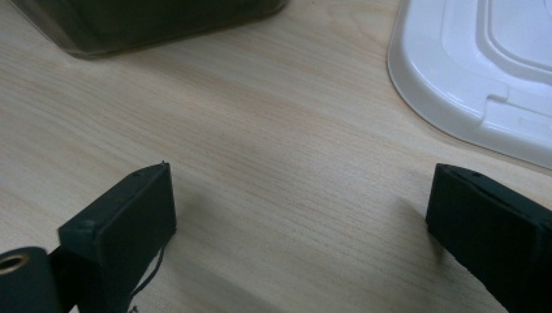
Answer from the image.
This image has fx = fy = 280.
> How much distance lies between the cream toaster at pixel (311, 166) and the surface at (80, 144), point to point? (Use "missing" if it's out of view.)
missing
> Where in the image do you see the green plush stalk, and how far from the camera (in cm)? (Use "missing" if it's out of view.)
missing
